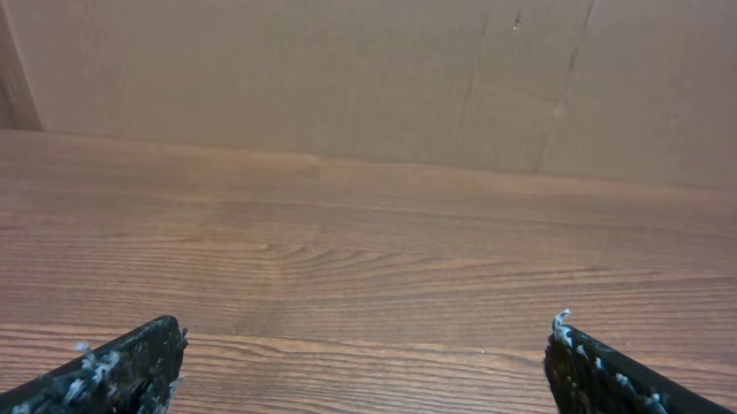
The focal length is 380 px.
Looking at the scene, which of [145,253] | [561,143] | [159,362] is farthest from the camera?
[561,143]

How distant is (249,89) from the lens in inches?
22.37

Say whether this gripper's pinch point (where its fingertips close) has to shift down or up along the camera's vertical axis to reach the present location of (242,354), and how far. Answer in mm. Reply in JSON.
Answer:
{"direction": "down", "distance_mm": 77}

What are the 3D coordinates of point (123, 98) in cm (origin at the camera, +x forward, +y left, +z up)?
(57.3, 38.0, 17.0)

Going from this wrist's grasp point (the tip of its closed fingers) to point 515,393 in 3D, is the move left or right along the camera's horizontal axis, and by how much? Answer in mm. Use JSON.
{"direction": "right", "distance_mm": 107}

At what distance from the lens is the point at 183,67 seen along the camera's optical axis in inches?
21.69

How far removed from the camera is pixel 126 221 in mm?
415

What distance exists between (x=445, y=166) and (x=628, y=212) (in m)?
0.274

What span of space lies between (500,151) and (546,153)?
7.9 cm

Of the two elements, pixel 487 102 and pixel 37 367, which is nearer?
pixel 37 367

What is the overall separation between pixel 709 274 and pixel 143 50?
0.786m

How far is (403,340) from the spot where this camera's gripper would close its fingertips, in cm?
22.5

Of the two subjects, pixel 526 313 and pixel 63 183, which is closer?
pixel 526 313

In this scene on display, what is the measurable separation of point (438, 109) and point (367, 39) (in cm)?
15.0

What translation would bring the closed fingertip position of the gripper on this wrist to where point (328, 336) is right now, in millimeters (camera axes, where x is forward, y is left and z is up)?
(207, 32, -70)

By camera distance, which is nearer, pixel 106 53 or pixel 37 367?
pixel 37 367

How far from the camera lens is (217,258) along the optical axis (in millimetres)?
374

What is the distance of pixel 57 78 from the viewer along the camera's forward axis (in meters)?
0.557

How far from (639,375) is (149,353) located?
0.096 metres

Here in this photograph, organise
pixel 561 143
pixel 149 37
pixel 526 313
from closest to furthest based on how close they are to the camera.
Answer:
pixel 526 313 < pixel 149 37 < pixel 561 143

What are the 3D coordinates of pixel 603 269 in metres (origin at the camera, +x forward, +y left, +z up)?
(0.411, -0.259, -0.068)

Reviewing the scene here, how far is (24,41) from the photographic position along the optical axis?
53.2 centimetres

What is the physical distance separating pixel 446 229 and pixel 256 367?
27.1 cm

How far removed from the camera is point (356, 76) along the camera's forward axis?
562mm

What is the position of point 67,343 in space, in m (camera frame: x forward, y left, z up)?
(0.275, 0.225, -0.101)

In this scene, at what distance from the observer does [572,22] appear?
1.731 feet

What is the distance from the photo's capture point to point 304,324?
311 millimetres
